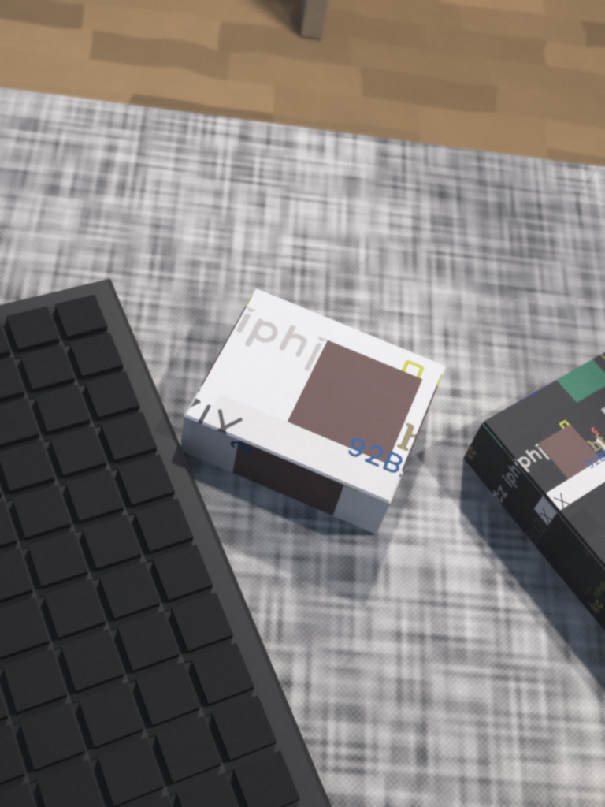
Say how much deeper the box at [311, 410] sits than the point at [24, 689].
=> Roughly 5.9 cm.
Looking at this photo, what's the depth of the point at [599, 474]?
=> Depth: 41.6 cm.
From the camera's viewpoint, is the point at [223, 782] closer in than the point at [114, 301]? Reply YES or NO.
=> YES
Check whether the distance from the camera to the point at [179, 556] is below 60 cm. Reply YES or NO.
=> YES
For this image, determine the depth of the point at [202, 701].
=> About 36.5 cm from the camera.
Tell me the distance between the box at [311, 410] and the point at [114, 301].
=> About 9.4 cm, straight-line.
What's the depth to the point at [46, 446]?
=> Its depth is about 40.6 cm.
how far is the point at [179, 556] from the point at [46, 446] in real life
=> It's about 6.5 cm.
